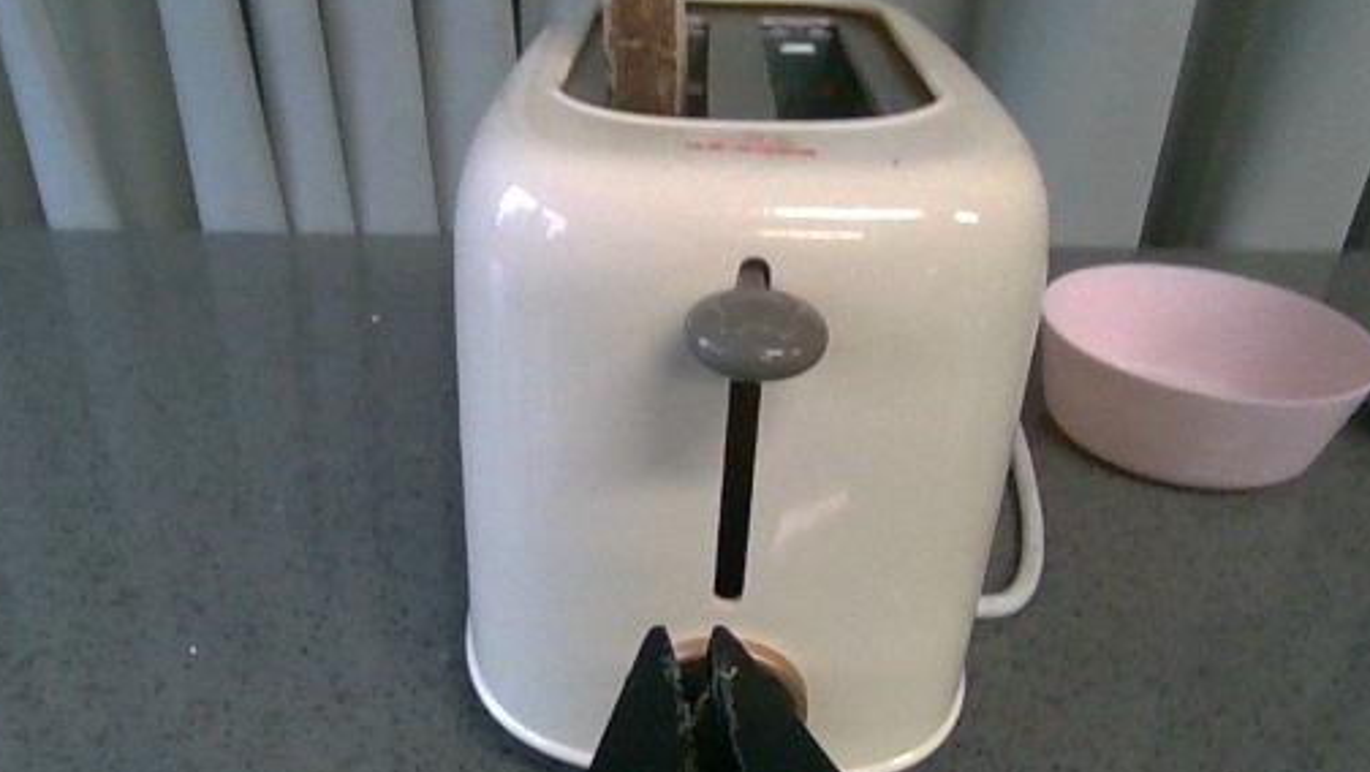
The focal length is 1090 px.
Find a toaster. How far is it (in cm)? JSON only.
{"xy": [746, 319], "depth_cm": 17.9}
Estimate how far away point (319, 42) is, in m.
0.564
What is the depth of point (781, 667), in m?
0.232
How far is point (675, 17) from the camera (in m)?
0.251
